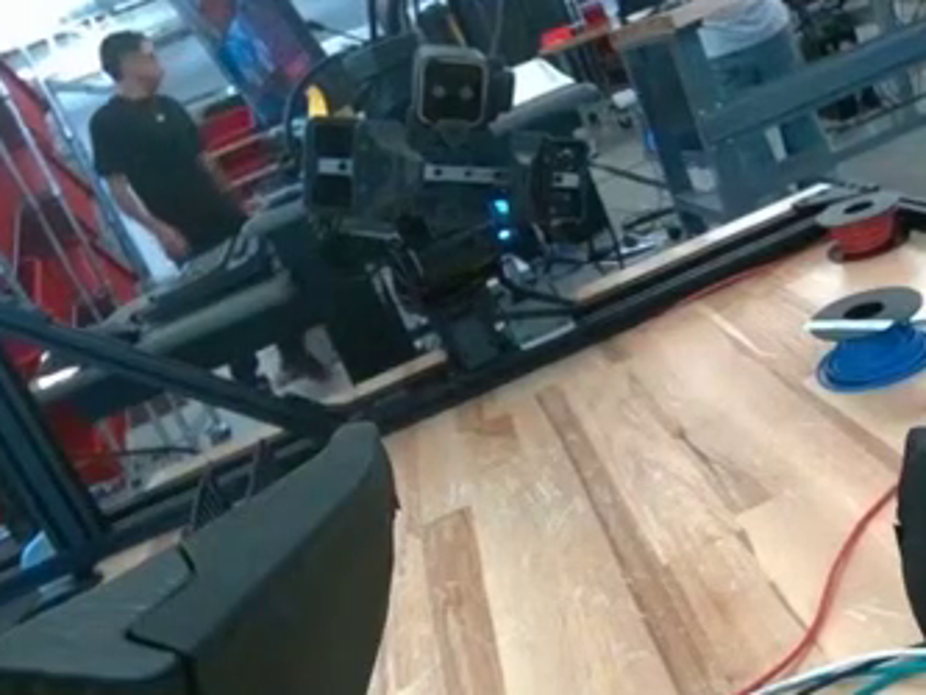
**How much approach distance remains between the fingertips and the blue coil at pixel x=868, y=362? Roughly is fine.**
Looking down the gripper's axis, the fingertips are behind the blue coil at pixel x=868, y=362 by 15 in.

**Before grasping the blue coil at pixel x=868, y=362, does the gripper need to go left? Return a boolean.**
False

